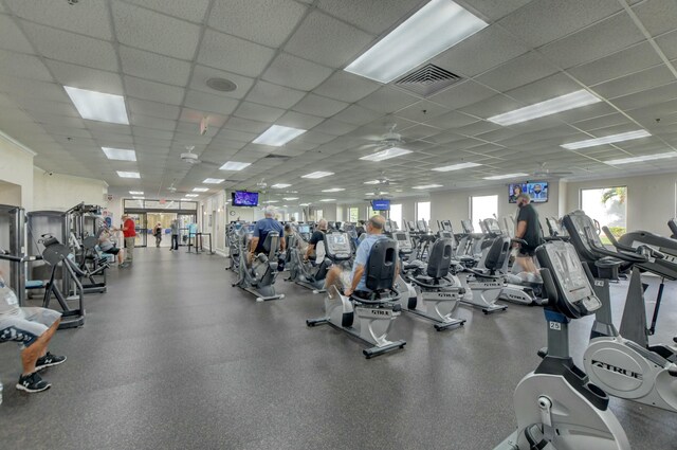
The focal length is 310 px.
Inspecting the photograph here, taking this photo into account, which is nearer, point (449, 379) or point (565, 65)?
point (449, 379)

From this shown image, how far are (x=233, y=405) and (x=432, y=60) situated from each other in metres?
3.56

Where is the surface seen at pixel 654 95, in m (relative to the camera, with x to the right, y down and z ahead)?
(4.04, -1.65, 3.94)

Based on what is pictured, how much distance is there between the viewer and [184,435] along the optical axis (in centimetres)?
191

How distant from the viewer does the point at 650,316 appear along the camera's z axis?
445cm

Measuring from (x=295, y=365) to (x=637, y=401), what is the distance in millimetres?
2641

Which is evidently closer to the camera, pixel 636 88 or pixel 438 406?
pixel 438 406

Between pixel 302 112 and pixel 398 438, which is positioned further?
pixel 302 112

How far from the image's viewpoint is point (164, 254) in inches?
520

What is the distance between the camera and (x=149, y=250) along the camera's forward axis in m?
15.0

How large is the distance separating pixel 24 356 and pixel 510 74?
17.1 ft

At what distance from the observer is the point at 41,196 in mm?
9016

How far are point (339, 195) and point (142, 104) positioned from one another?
12.3 meters

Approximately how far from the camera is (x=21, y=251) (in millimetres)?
3582

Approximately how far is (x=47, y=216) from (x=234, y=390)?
5.05 metres

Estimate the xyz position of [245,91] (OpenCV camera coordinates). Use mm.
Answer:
(-1174, -1691, 3900)

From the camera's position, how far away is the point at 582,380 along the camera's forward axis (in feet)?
4.88

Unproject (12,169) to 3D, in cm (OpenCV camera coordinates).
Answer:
(-619, -104, 584)

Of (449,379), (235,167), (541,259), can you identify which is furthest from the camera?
(235,167)

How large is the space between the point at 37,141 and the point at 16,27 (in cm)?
449

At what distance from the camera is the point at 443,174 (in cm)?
987

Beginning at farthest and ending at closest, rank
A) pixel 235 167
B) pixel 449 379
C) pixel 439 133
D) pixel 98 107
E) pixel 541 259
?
pixel 235 167
pixel 439 133
pixel 98 107
pixel 449 379
pixel 541 259

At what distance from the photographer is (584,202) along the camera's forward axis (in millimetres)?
10391
